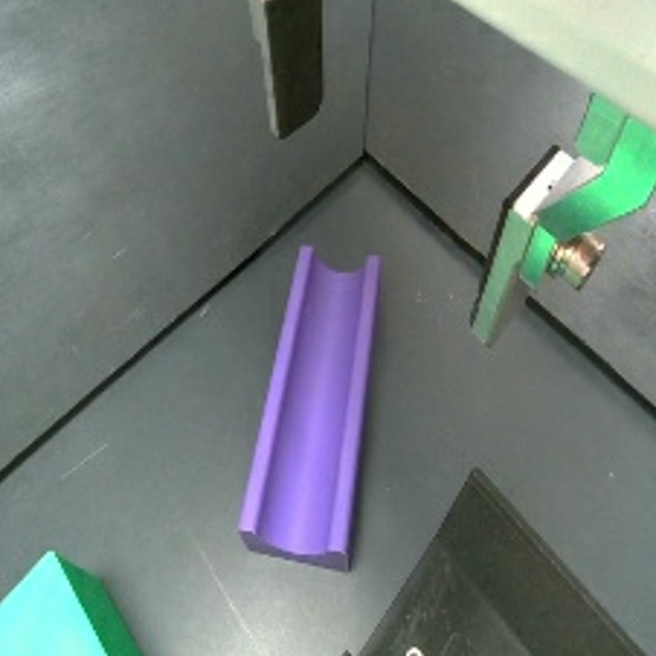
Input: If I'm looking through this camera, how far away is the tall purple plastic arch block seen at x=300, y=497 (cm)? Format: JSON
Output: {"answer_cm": 26.0}
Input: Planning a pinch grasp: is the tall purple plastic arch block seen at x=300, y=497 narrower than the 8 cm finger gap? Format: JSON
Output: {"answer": true}
